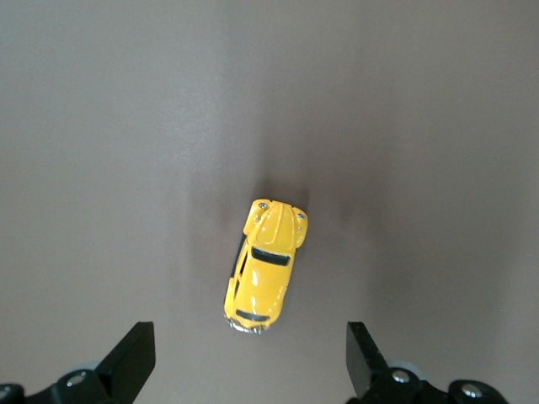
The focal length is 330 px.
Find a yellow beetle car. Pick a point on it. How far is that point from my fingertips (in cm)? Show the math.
Where the fingertips would meet: at (251, 328), depth ≈ 16.4 cm
Yellow beetle car: at (275, 225), depth ≈ 24.3 cm
Forward = object depth - fingertip depth = 24.3 - 16.4 = 7.9 cm
Right of the fingertips ≈ 1.3 cm
Down from the fingertips ≈ -4.8 cm
Distance = sqrt(forward^2 + right^2 + down^2) = sqrt(7.9^2 + 1.3^2 + (-4.8)^2) = 9.3 cm
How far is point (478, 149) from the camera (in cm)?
26.8
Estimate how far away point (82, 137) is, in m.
0.245
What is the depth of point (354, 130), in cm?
25.8
